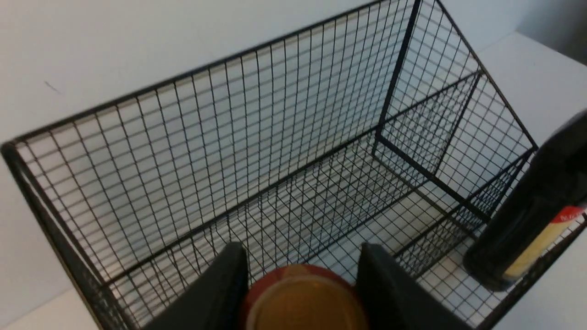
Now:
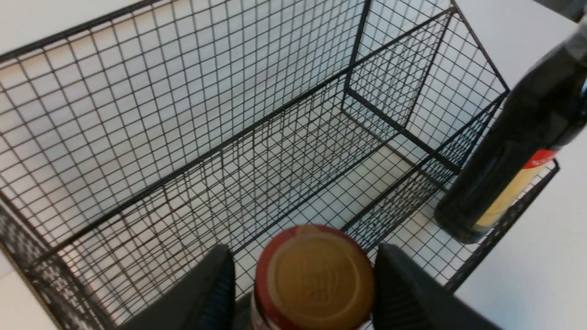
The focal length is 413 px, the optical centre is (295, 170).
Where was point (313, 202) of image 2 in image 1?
[343, 244]
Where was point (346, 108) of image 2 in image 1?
[378, 155]
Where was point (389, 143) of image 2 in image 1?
[418, 189]
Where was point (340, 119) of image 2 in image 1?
[373, 166]
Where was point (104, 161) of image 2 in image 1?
[155, 201]
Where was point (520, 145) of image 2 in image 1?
[547, 200]
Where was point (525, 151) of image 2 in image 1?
[553, 206]
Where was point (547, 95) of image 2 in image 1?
[571, 155]
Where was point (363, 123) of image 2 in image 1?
[394, 170]
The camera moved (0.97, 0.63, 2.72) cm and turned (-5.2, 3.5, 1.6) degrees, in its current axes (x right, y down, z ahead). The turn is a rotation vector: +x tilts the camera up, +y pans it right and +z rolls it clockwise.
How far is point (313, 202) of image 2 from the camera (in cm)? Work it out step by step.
Match in image 1: (343, 244)
Lens distortion: small
With the camera's turn undone = (343, 244) rotated by (5.2, -3.5, -1.6) degrees = (319, 205)
Disparity in x = 319 - 313 = 6 px, too small to triangulate
Depth ≈ 46.4 cm
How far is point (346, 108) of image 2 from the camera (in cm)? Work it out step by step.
Match in image 1: (378, 155)
Lens distortion: small
With the camera's turn undone = (378, 155) rotated by (5.2, -3.5, -1.6) degrees = (352, 116)
Disparity in y = 116 - 108 = 8 px, too small to triangulate
Depth ≈ 53.8 cm
